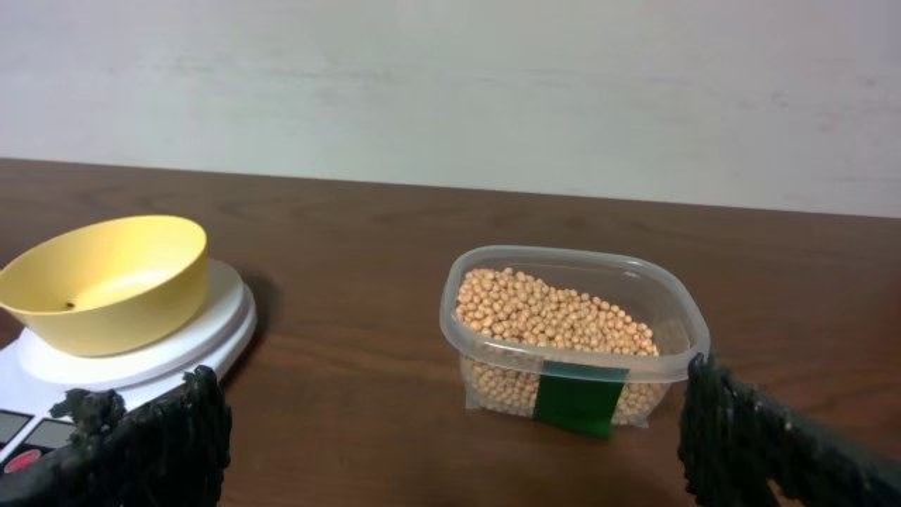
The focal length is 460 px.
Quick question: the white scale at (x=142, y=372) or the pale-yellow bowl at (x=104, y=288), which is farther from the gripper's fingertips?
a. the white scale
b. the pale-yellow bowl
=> b. the pale-yellow bowl
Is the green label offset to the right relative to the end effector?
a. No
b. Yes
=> b. Yes
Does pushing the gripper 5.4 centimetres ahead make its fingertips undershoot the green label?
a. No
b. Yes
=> b. Yes
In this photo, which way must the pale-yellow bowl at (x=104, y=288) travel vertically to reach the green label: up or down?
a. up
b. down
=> b. down
